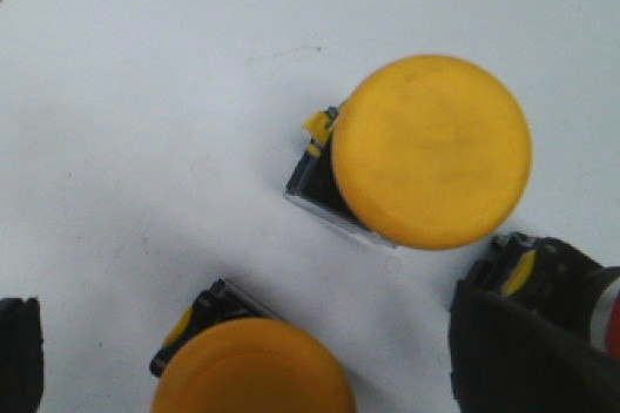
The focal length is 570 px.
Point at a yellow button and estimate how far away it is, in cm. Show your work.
Pixel: (433, 143)
Opposite edges: (332, 151), (530, 151)
Size in the image = 530 − 332 = 198 px
True size ≈ 3.8 cm
Depth = focal length × true size / size in the image = 570 × 3.8 / 198 = 10.9 cm
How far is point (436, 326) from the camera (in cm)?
18.5
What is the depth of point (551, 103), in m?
0.191
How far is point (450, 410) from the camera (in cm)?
18.3
